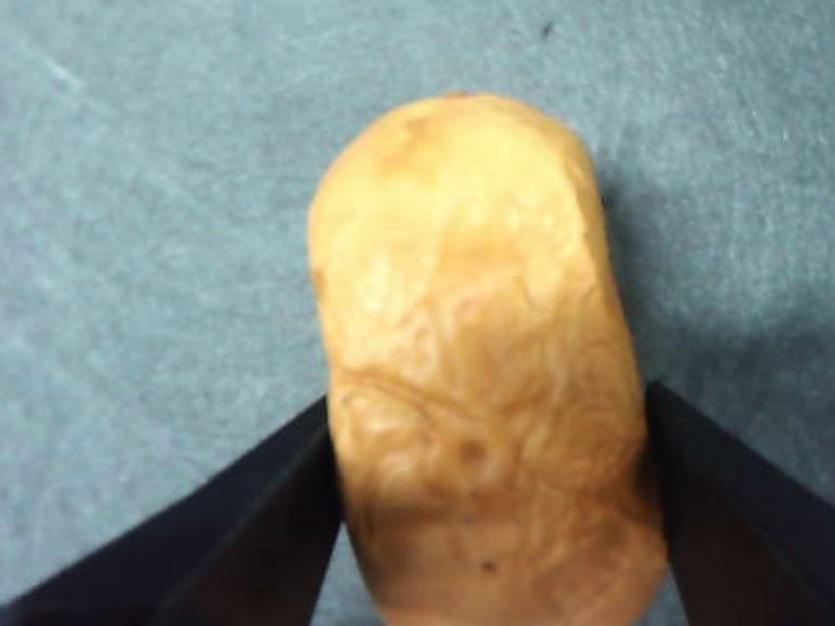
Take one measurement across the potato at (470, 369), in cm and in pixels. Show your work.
Physical span ≈ 4.3 cm
Endpoints: (329, 390), (632, 346)
Apparent span = √((632 − 329)² + (390 − 346)²) = 306 px
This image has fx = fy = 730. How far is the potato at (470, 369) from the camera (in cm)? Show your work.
Distance = focal length × physical span / apparent span = 730 × 4.3 / 306 = 10.3 cm
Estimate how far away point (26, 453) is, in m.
0.143
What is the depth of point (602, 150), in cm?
15.4
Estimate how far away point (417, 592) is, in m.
0.096
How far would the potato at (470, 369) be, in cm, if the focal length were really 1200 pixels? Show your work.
Distance = focal length × physical span / apparent span = 1200 × 4.3 / 306 = 16.9 cm
